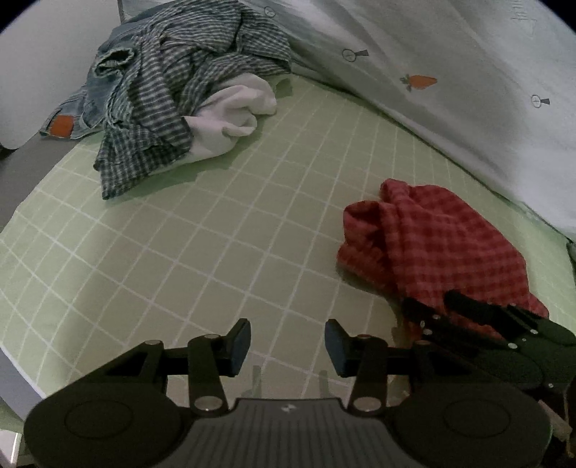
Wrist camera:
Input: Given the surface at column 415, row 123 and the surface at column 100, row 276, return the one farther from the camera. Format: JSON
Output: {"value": "surface at column 415, row 123"}
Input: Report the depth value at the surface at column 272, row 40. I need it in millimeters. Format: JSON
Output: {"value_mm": 373}
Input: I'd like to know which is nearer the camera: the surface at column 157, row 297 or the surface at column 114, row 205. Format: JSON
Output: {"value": "surface at column 157, row 297"}
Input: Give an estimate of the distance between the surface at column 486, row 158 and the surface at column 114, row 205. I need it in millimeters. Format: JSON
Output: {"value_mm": 661}
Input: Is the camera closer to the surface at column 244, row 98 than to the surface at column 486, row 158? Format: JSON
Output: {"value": true}
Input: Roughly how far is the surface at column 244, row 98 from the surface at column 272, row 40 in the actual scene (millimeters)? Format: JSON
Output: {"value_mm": 219}
